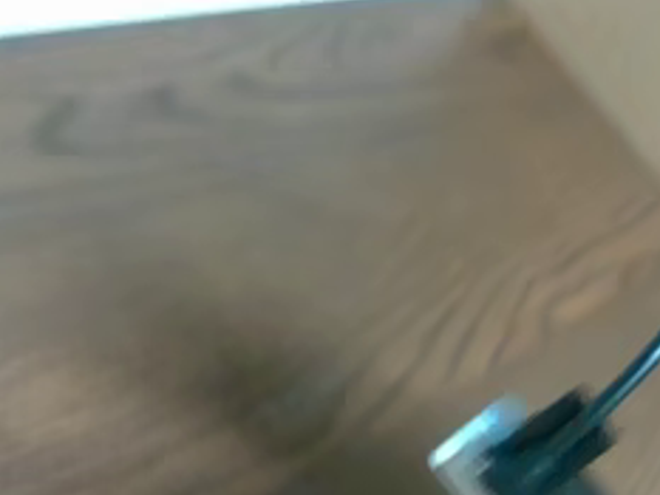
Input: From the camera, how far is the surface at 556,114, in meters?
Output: Maybe 0.870 m.
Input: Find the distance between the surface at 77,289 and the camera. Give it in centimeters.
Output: That's 51.9 cm.
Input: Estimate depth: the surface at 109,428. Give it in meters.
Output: 0.476 m from the camera.
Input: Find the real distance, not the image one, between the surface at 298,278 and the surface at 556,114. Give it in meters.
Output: Somewhere around 0.387 m.
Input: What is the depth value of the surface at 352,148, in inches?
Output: I'd estimate 27.7 in.
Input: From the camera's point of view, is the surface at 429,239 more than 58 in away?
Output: No
